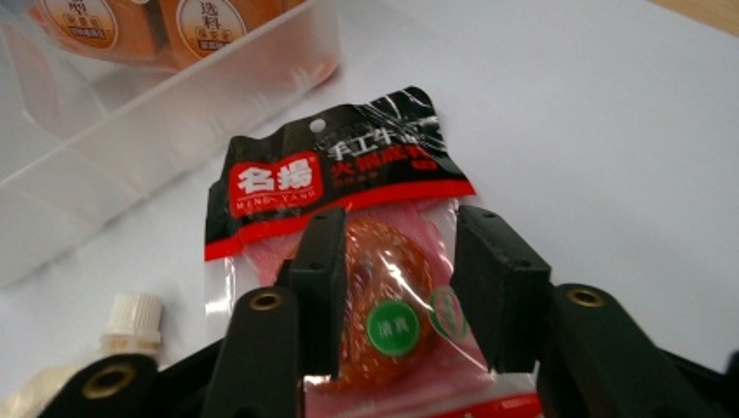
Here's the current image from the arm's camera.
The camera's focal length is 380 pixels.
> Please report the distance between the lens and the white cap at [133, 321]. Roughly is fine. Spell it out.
fourteen centimetres
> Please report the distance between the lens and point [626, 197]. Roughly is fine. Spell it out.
fifteen centimetres
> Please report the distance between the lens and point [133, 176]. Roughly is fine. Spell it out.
eighteen centimetres
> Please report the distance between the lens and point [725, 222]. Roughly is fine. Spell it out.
fourteen centimetres
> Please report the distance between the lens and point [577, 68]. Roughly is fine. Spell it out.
nineteen centimetres
